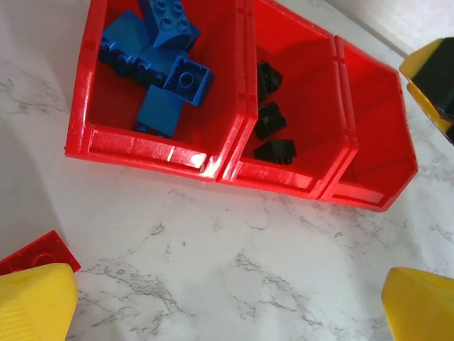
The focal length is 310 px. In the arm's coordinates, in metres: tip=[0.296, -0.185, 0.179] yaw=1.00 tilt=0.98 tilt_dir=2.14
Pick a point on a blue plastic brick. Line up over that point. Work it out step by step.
Blue plastic brick: pixel (190, 80)
Where the gripper would land: (112, 285)
Error right in the picture ~ 0.032 m
Error up in the picture ~ 0.169 m
Picture right, in the arm's axes = (cos(yaw), sin(yaw)) = (cos(1.00), sin(1.00)) = (0.540, 0.841)
Picture up, in the arm's axes = (-sin(yaw), cos(yaw)) = (-0.841, 0.540)
Move = error right * picture right + error up * picture up = 0.032 * (0.540, 0.841) + 0.169 * (-0.841, 0.540) = (-0.125, 0.118) m
New position = tip + move = (0.296, -0.185) + (-0.125, 0.118) = (0.171, -0.067) m
Distance to move = sqrt((-0.125)**2 + 0.118**2) = 0.172 m
Already lined up (within 0.02 m)? 0.172 >= 0.02, so no
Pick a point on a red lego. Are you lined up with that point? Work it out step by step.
Red lego: pixel (45, 250)
Where the gripper would land: (112, 285)
Error right in the picture ~ -0.050 m
Error up in the picture ~ 0.020 m
Picture right, in the arm's axes = (cos(yaw), sin(yaw)) = (cos(1.00), sin(1.00)) = (0.540, 0.841)
Picture up, in the arm's axes = (-sin(yaw), cos(yaw)) = (-0.841, 0.540)
Move = error right * picture right + error up * picture up = -0.050 * (0.540, 0.841) + 0.020 * (-0.841, 0.540) = (-0.044, -0.031) m
New position = tip + move = (0.296, -0.185) + (-0.044, -0.031) = (0.252, -0.216) m
Distance to move = sqrt((-0.044)**2 + (-0.031)**2) = 0.054 m
Lined up (within 0.02 m)? 0.054 >= 0.02, so no
